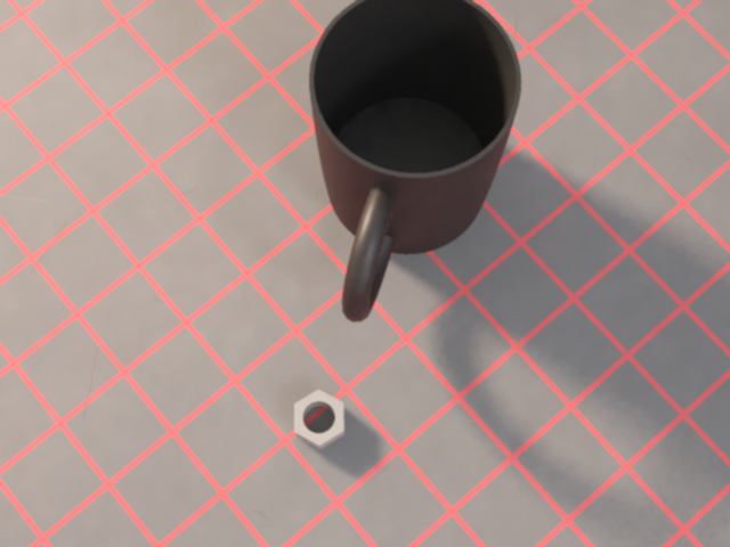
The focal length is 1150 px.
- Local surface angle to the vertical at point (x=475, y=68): 1 deg
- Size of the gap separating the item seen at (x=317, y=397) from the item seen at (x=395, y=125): 35 millimeters
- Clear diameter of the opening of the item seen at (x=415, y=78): 71 millimeters
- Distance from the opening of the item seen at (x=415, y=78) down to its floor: 85 millimeters
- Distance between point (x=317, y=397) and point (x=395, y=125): 121 millimeters
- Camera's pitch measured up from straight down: 17 deg
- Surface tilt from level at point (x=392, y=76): 88 deg
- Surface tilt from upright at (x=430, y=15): 0 deg
